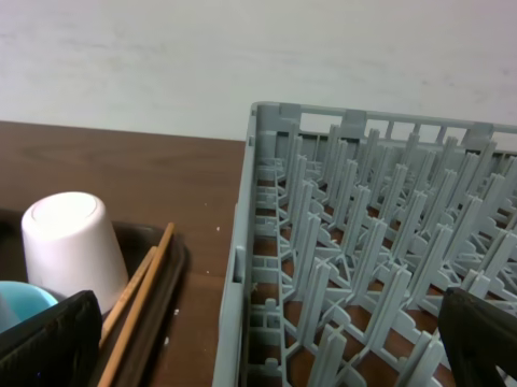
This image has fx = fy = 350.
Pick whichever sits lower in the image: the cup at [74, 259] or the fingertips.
the fingertips
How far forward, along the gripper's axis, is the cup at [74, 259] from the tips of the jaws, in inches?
5 inches
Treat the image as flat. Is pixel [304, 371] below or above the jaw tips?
below
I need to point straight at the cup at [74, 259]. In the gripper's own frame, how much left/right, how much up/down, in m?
0.14 metres to the left, then 0.08 metres down
